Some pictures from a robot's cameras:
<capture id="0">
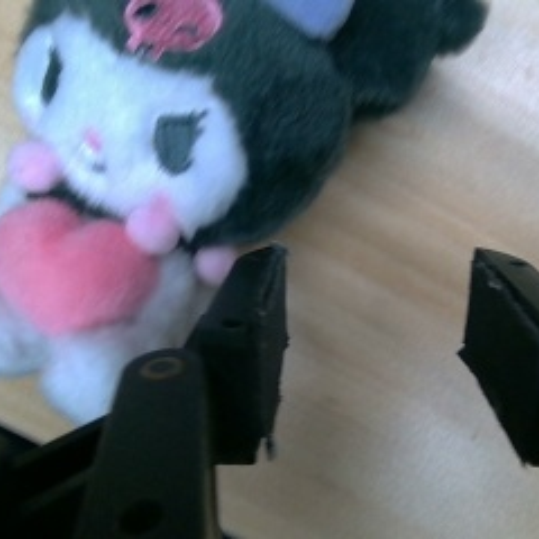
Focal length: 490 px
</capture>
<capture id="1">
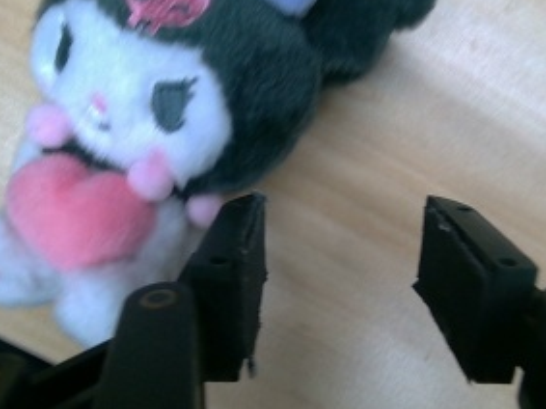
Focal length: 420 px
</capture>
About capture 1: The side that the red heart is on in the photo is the left.
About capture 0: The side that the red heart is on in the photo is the left.
